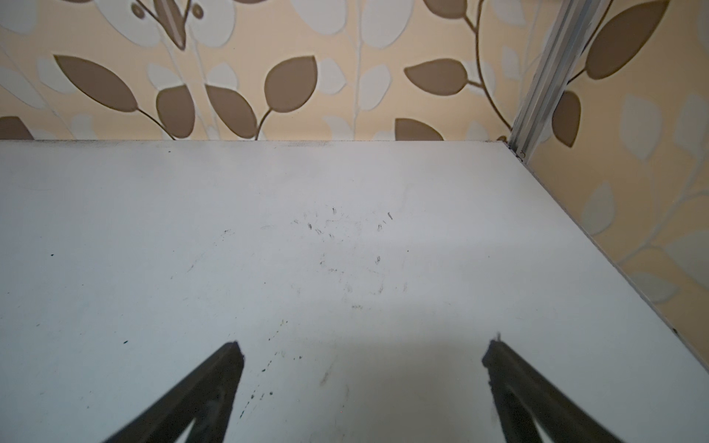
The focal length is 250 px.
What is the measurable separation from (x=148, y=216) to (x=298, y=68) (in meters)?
0.302

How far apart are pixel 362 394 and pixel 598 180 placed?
1.342 ft

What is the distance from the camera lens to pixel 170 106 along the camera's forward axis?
45.5cm

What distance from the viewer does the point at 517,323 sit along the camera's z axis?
0.212 m

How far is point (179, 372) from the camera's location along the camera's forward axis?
0.183 metres

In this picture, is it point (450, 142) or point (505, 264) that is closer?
point (505, 264)

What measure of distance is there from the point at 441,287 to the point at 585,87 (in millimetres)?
382

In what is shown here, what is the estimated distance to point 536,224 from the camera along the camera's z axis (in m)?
0.303

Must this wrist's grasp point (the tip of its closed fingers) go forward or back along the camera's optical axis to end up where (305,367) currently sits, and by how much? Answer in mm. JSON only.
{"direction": "forward", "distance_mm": 92}

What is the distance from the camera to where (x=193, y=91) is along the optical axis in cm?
44.0

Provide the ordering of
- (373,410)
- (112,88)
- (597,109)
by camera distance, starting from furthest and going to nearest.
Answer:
(112,88)
(597,109)
(373,410)

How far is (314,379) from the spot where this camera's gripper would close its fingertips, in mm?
112

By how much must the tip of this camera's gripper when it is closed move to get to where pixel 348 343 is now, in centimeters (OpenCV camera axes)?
(-1.1, 4.6, 10.5)

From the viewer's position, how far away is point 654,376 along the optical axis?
0.184m

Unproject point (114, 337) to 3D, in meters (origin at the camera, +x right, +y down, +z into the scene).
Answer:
(-0.202, 0.093, 0.201)

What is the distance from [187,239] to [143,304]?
7.5 centimetres

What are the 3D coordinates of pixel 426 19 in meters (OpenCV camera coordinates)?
(0.096, -0.280, 0.380)

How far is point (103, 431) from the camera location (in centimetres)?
15.9

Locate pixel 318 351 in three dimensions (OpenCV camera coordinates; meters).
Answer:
(-0.035, 0.100, 0.195)

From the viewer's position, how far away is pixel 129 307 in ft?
0.723

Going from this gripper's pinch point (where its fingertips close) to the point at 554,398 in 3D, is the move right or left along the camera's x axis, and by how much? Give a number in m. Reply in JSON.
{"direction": "right", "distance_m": 0.052}

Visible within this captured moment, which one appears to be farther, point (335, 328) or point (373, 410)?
point (335, 328)

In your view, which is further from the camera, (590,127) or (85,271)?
(590,127)

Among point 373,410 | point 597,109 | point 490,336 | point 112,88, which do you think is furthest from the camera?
point 112,88

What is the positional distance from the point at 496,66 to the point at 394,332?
436mm

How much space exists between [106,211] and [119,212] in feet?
0.058

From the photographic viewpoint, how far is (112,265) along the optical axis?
0.831ft
